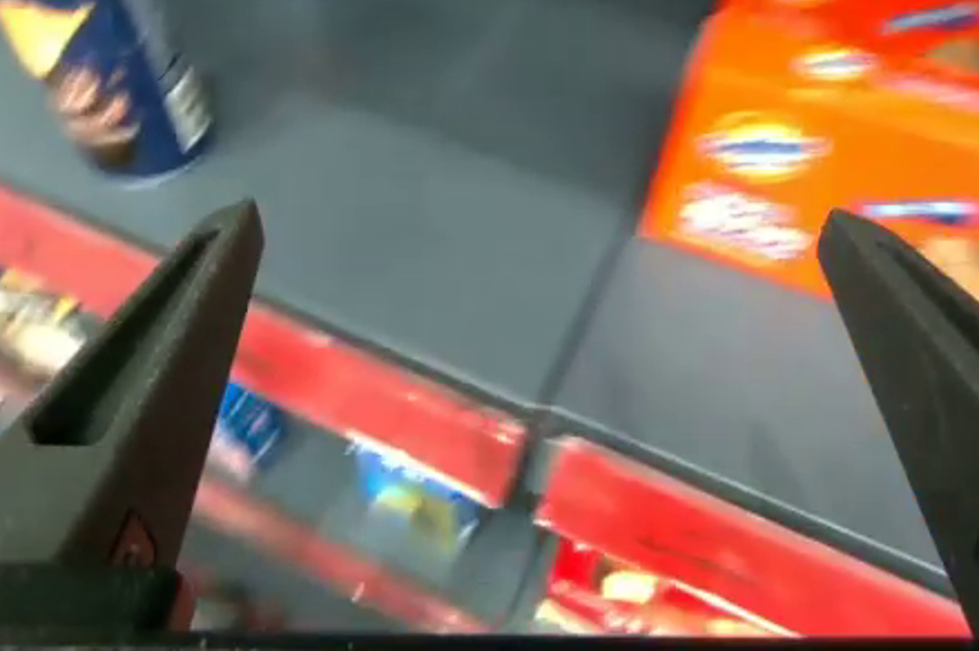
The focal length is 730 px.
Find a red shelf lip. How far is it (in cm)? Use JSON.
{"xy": [618, 507], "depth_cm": 25.2}
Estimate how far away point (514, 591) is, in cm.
57.4
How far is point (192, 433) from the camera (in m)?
0.092
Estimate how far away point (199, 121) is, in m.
0.333
